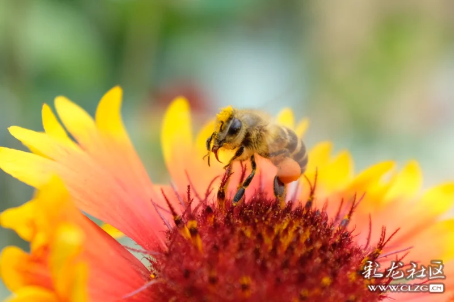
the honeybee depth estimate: 8.2 cm
